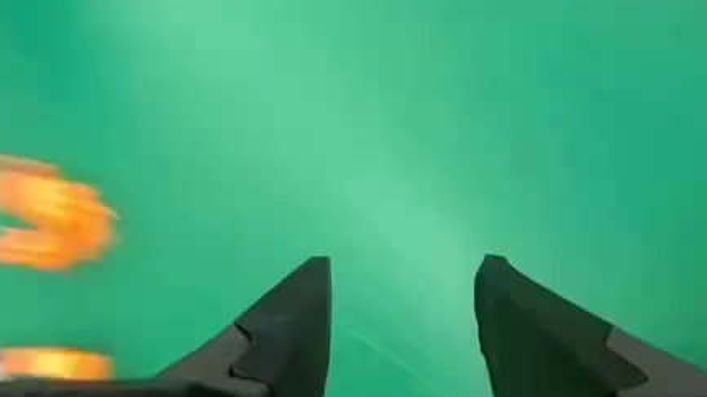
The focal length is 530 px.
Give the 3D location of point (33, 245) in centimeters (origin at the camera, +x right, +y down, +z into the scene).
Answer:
(-16.8, 2.5, 28.1)

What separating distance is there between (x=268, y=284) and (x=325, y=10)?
0.167m

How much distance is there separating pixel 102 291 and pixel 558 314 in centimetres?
25.7

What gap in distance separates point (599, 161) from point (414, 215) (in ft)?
0.340

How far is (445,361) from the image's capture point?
25.7 centimetres

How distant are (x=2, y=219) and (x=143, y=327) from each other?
0.103 metres

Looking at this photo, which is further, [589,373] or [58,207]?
[58,207]

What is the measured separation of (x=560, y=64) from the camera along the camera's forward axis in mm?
301

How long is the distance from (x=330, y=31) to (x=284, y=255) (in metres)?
0.137

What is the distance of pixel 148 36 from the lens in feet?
1.062

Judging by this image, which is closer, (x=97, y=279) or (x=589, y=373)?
(x=589, y=373)

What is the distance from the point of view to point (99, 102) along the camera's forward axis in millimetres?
312

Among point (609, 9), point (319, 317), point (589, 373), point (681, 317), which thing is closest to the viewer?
point (589, 373)

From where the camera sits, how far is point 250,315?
78 millimetres

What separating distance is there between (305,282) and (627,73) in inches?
10.84

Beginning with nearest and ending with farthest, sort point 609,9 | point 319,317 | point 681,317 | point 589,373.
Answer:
1. point 589,373
2. point 319,317
3. point 681,317
4. point 609,9

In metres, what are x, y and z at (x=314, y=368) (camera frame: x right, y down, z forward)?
(-0.006, 0.027, 0.085)

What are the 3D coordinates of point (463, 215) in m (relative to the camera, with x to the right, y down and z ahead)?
(0.058, 0.009, 0.278)

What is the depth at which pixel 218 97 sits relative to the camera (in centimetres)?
30.8

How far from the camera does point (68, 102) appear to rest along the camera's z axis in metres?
0.312

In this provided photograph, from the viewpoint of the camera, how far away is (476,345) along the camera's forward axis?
0.849 ft

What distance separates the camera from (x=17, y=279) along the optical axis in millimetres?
282
